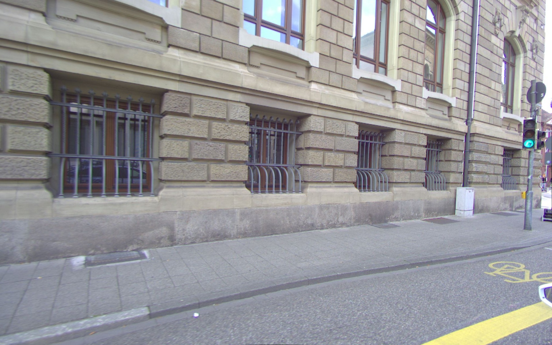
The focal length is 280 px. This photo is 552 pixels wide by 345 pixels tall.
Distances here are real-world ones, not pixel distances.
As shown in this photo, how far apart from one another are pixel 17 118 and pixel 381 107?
25.4 feet

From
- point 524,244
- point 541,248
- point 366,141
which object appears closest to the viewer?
point 541,248

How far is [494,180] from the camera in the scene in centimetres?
1378

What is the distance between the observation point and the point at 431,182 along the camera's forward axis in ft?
35.2

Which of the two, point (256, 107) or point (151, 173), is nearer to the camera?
point (151, 173)

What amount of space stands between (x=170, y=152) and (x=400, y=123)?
679 cm

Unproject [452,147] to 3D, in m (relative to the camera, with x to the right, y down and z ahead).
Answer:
(6.38, -0.95, 10.39)

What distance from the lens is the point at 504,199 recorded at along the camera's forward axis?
12424 mm

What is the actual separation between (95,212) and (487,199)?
13.3 meters

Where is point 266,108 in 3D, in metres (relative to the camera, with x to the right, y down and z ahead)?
(-0.26, -1.47, 6.57)

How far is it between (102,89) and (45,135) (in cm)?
121

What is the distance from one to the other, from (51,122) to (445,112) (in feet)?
37.7

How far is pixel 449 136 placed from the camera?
34.0ft

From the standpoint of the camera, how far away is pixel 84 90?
4.82 meters

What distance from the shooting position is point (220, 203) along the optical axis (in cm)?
549

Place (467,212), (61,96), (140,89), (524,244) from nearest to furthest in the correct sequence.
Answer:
(61,96) → (140,89) → (524,244) → (467,212)

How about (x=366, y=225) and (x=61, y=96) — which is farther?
(x=366, y=225)

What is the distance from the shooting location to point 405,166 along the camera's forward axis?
29.2ft

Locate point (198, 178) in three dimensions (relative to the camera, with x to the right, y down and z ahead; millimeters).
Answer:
(-1511, 80, 5377)

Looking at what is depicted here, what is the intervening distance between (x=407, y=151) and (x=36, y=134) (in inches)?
354

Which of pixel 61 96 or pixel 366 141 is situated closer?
pixel 61 96

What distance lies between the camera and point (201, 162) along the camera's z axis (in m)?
5.34

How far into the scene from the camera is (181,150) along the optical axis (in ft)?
16.8
